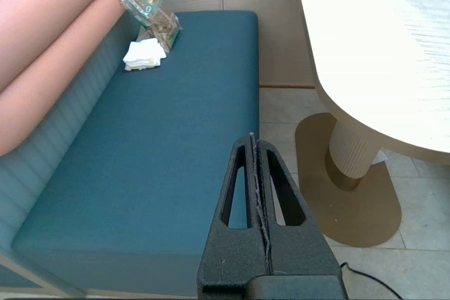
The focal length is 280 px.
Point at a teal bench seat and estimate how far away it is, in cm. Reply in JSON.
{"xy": [114, 229], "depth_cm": 60.4}
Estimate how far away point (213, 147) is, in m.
0.739
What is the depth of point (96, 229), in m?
0.606
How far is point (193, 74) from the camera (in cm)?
97.0
